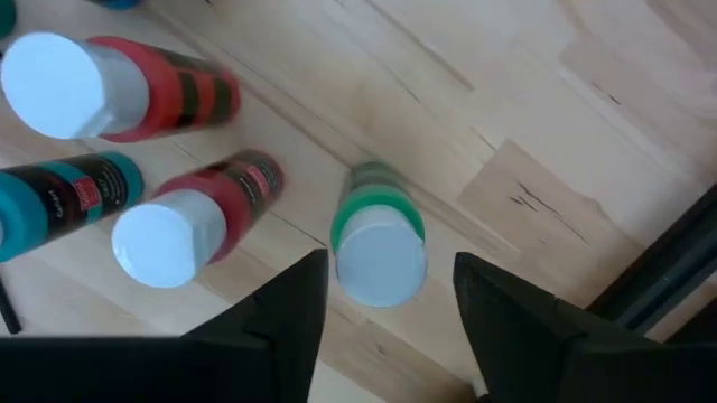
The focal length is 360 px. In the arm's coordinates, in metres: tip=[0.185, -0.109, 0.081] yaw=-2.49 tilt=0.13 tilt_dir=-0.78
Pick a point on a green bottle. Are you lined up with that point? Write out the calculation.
Green bottle: at (376, 228)
Going straight down, the gripper lands at: (394, 264)
Offset right in the image ≈ -0.006 m
Offset up in the image ≈ 0.012 m
Image right, in the arm's axes = (cos(yaw), sin(yaw)) = (cos(-2.49), sin(-2.49)) = (-0.795, -0.606)
Image up, in the arm's axes = (-sin(yaw), cos(yaw)) = (0.606, -0.795)
Move = offset right · image right + offset up · image up = -0.006 · (-0.795, -0.606) + 0.012 · (0.606, -0.795) = (0.012, -0.006) m
New position = tip + move = (0.185, -0.109) + (0.012, -0.006) = (0.197, -0.115) m
Distance to move = √(0.012² + (-0.006)²) = 0.013 m
Lined up (within 0.02 m)? 0.013 < 0.02, so yes
